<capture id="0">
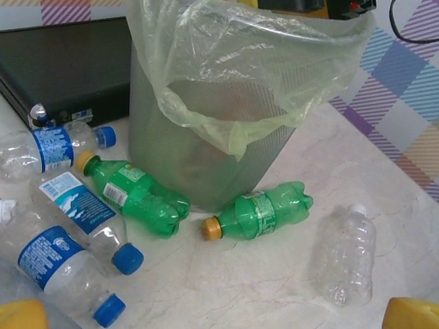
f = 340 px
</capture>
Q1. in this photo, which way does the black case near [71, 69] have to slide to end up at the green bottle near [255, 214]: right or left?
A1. Right

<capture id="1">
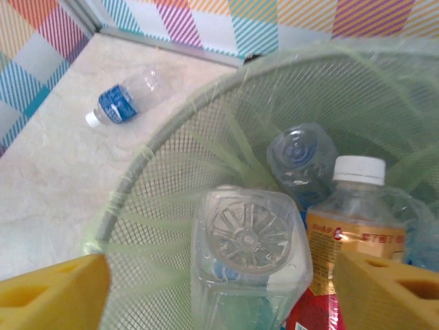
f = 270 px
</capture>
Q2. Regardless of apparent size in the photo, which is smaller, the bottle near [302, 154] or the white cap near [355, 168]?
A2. The white cap

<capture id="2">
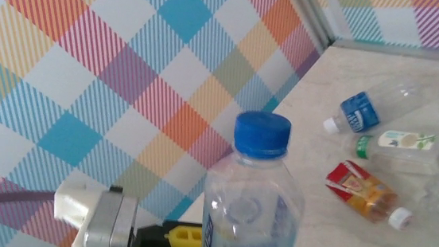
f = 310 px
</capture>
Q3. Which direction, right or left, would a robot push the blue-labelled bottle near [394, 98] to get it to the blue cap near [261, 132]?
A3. Left

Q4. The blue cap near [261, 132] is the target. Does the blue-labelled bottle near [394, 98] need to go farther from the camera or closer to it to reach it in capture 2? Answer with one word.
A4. Closer

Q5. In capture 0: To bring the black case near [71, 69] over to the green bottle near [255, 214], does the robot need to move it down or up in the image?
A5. Down

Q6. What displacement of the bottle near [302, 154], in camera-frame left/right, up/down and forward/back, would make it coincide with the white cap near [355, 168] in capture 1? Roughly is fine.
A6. Right by 3 cm, then down by 1 cm, then back by 1 cm

